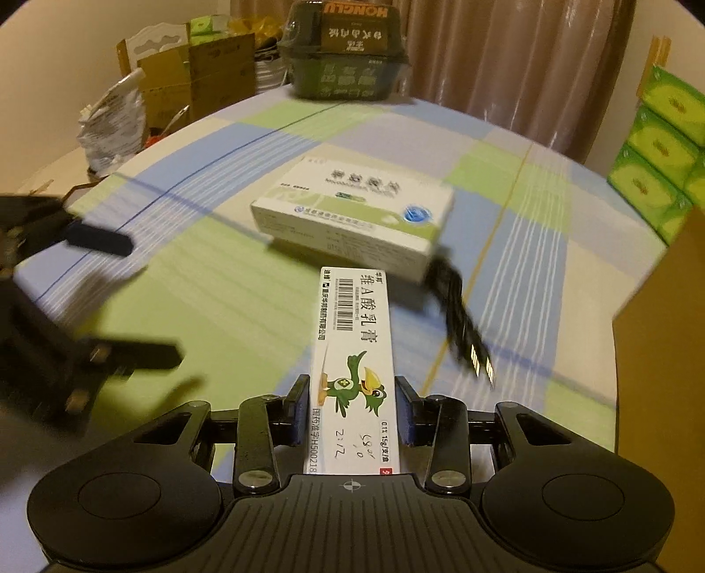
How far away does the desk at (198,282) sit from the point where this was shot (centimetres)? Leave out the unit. 20.9
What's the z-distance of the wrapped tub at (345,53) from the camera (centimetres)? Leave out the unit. 38.1
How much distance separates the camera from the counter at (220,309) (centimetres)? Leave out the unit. 19.7
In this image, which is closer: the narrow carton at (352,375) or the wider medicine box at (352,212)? narrow carton
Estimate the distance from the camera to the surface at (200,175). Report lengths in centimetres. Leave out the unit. 29.8
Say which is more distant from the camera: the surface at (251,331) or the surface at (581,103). surface at (581,103)
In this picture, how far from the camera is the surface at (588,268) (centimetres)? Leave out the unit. 25.4
